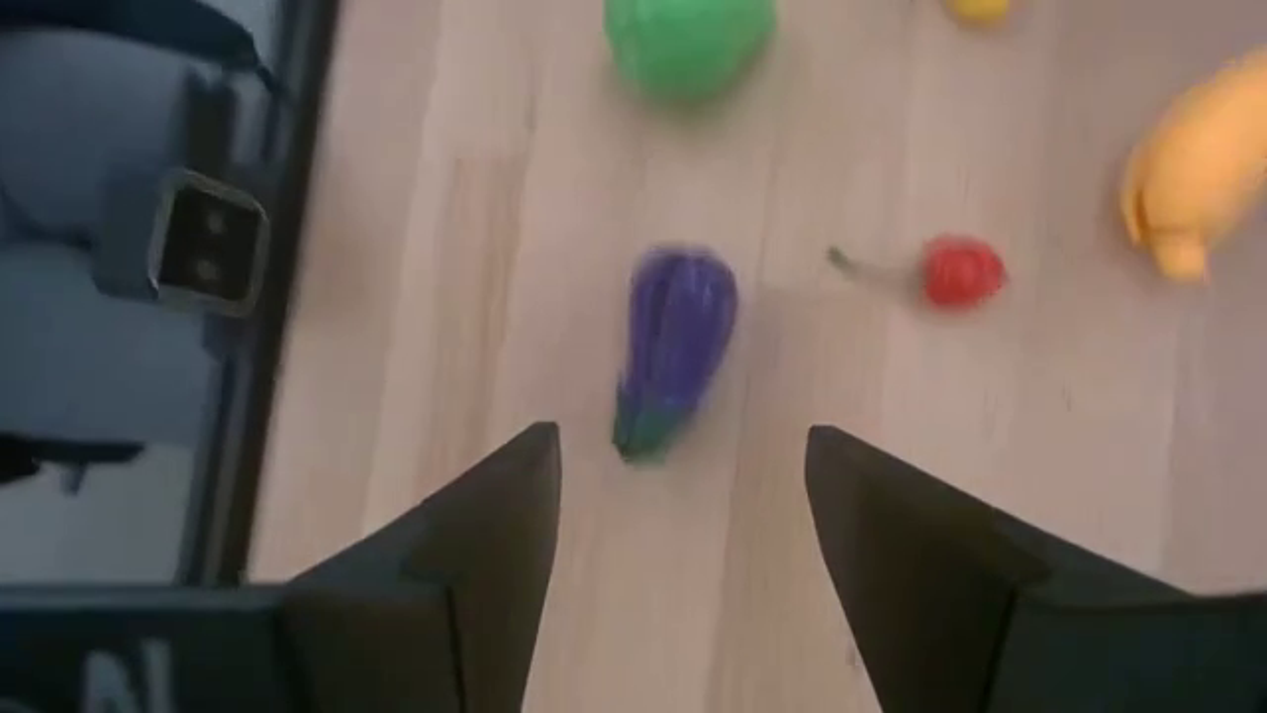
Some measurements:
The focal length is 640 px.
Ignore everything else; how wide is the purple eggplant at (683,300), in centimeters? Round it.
around 3 cm

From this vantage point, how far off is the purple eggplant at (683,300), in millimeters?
around 206 mm

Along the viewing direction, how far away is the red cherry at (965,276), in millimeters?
around 205 mm

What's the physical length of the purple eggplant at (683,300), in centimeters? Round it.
around 7 cm

